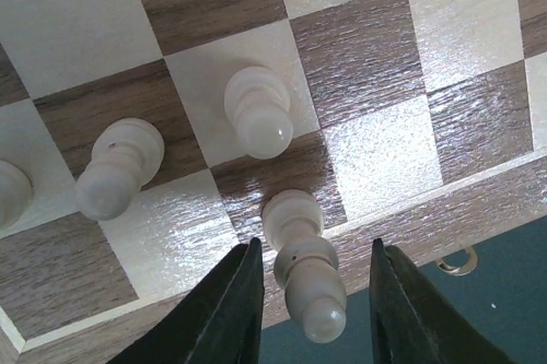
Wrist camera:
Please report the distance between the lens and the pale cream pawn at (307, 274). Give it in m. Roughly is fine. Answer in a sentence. It's roughly 0.09m from the lens.
